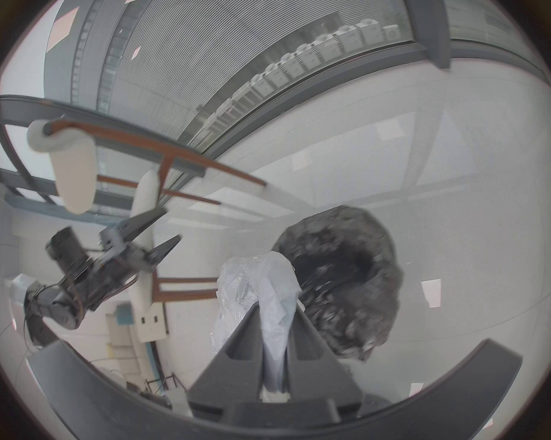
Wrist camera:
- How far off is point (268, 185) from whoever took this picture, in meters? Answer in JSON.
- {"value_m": 0.646}
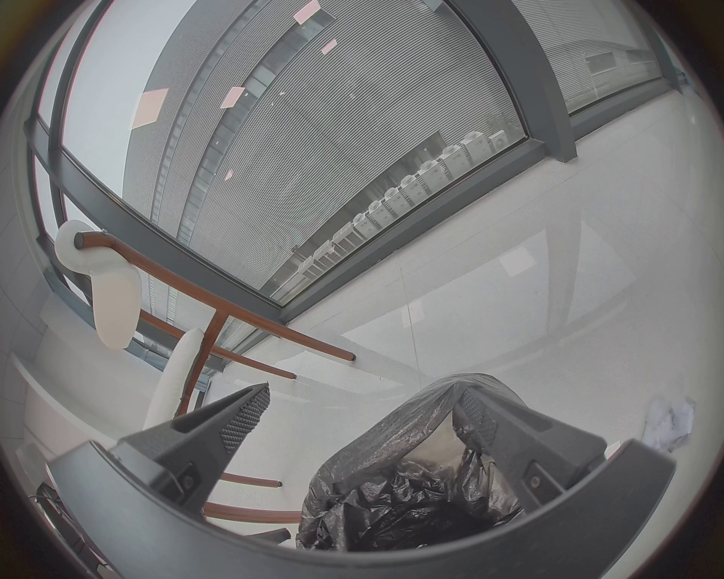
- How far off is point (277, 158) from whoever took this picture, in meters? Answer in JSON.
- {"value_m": 0.542}
